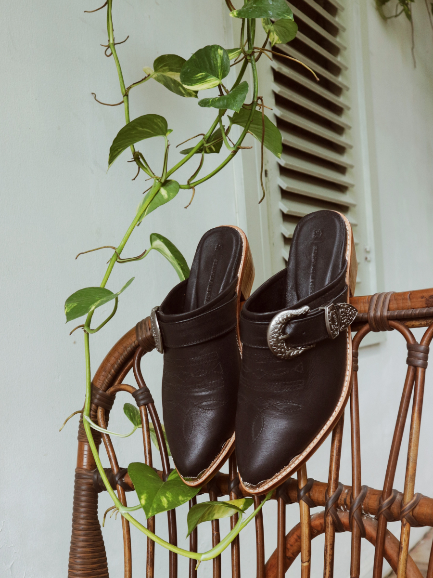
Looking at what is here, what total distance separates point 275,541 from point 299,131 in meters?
1.02

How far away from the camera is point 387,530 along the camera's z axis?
40 cm

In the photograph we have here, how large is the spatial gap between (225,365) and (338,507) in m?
0.16

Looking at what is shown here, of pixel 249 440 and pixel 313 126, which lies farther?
pixel 313 126

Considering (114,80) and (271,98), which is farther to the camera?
(271,98)

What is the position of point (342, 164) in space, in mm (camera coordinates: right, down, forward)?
(378, -373, 1445)

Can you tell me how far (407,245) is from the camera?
1.87 metres

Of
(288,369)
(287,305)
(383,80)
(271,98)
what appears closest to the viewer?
(288,369)

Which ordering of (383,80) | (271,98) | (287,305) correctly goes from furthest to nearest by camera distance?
(383,80)
(271,98)
(287,305)

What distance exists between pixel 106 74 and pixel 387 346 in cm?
125

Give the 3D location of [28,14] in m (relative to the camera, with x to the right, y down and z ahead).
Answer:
(-0.28, -0.41, 0.71)

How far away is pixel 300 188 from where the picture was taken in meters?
1.25

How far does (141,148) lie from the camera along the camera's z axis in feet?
2.84

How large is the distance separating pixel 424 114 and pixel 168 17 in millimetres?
1562

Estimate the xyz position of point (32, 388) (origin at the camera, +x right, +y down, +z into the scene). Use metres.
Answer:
(-0.26, 0.14, 0.68)

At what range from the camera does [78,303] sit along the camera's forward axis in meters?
0.48

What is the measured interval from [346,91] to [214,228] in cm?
113

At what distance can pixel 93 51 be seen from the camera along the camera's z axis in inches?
31.6

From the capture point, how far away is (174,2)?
38.0 inches

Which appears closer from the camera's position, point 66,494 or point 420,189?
point 66,494

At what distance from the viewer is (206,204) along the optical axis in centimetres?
100

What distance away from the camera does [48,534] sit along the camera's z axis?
686 millimetres

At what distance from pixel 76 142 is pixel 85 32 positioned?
19 cm
